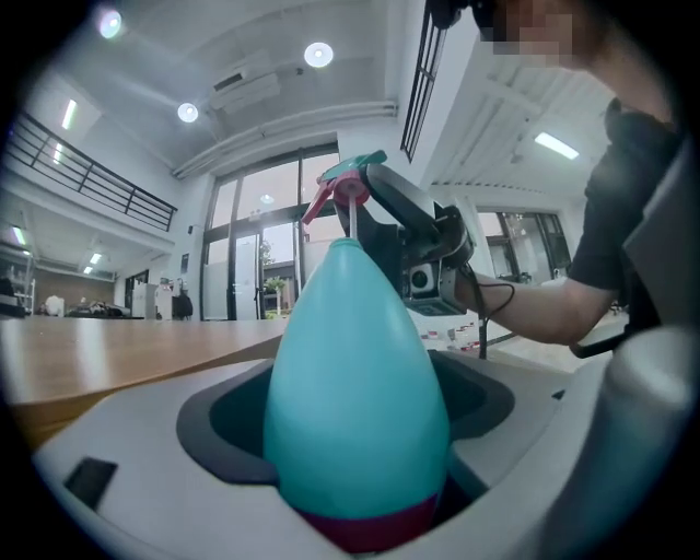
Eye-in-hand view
Query: What depth would a depth sensor at the camera report for pixel <363, 150>?
1) 1.74 m
2) 2.48 m
Result: 2)
Query: What depth would a depth sensor at the camera report for pixel <494, 298>?
1) 0.09 m
2) 0.30 m
3) 0.05 m
4) 0.17 m
Result: 4)
Query: Pixel <494, 298> is how far from pixel <363, 150>?
1) 6.35 m
2) 1.65 m
3) 12.48 m
4) 3.23 m
Result: 4)
